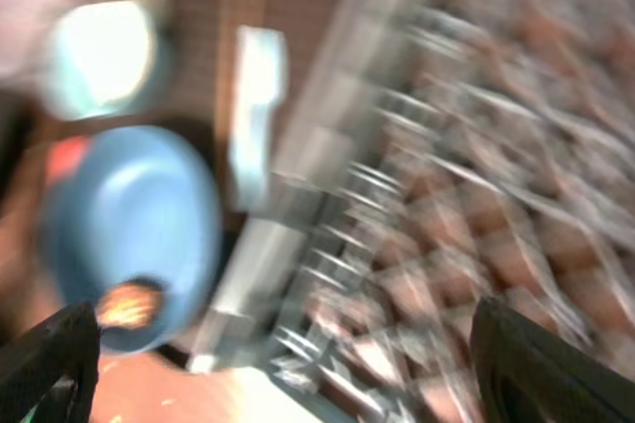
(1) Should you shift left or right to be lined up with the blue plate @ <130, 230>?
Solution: Left
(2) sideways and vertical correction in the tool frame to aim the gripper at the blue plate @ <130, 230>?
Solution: 16.1 cm left, then 16.6 cm down
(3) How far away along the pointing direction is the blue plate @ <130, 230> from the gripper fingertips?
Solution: About 31.0 cm
